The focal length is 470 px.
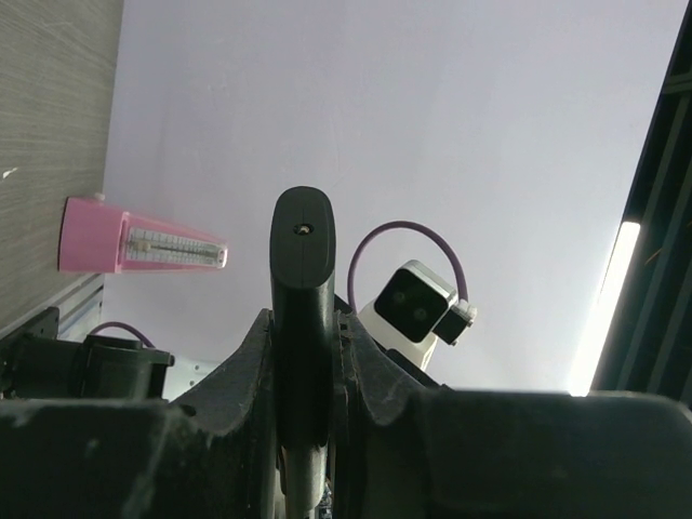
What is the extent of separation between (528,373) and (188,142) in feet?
2.50

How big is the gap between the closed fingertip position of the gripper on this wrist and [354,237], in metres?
0.67

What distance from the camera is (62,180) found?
20.42 inches

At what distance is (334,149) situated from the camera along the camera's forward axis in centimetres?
77.4

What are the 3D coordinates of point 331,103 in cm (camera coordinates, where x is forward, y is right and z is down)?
(75.8, -2.5, -25.4)

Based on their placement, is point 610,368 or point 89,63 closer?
point 89,63

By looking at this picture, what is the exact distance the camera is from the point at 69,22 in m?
0.47

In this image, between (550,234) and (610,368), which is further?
(610,368)

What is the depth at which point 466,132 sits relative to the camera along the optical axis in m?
0.81

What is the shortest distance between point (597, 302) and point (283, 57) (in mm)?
742

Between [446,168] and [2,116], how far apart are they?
642 millimetres

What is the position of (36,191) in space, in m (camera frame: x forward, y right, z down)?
(0.458, -0.317, -0.069)

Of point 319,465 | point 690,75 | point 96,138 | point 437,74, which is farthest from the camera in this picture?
point 690,75

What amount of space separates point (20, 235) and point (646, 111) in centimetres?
99.9

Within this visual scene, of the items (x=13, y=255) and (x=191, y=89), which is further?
(x=191, y=89)

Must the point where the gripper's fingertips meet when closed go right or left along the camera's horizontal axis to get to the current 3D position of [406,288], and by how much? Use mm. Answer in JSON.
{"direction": "right", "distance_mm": 51}

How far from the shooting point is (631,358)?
220.2 cm

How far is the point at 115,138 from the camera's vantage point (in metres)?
0.70

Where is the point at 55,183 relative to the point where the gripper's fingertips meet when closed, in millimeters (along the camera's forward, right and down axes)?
(353, -313, -104)

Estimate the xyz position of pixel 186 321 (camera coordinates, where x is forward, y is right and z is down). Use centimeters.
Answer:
(78.0, -27.2, 10.6)

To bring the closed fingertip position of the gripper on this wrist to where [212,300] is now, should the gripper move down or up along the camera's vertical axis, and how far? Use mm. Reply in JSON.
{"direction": "down", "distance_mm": 50}

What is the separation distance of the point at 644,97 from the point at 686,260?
1.52 m

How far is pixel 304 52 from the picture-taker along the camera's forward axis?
0.73 m

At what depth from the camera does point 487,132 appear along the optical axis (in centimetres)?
82.2

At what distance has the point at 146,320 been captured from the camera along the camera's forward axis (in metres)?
0.77

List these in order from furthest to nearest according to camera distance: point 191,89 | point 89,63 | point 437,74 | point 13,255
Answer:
point 437,74
point 191,89
point 89,63
point 13,255

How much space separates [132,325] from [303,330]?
0.76 meters
